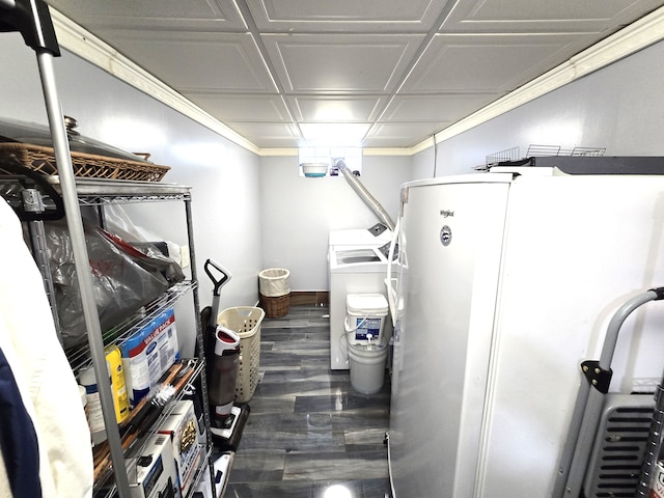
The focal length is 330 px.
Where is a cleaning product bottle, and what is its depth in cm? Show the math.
Position in the image: (93, 406)
Endpoints: (87, 368), (100, 442)
Size in pixels = √((100 − 87)² + (442 − 368)²) = 75 px
Physical size ≈ 20.7 cm
Distance = focal length × physical size / size in pixels = 330 × 20.7 / 75 = 91.1 cm
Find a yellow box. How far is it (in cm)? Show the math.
Position in the image: (117, 382)
Endpoints: (112, 346), (122, 420)
Size in pixels = √((122 − 112)² + (420 − 346)²) = 75 px
Physical size ≈ 22.7 cm
Distance = focal length × physical size / size in pixels = 330 × 22.7 / 75 = 99.9 cm
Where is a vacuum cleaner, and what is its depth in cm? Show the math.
Position in the image: (222, 369)
Endpoints: (214, 261), (228, 448)
Size in pixels = √((228 − 214)² + (448 − 261)²) = 188 px
Physical size ≈ 105.3 cm
Distance = focal length × physical size / size in pixels = 330 × 105.3 / 188 = 184.8 cm
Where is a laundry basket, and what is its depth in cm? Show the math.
Position in the image: (247, 347)
Endpoints: (242, 306), (248, 400)
Size in pixels = √((248 − 242)² + (400 − 306)²) = 94 px
Physical size ≈ 67.3 cm
Distance = focal length × physical size / size in pixels = 330 × 67.3 / 94 = 236.3 cm
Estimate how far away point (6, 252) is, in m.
0.602
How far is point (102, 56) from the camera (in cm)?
126.8
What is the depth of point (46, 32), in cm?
66.6
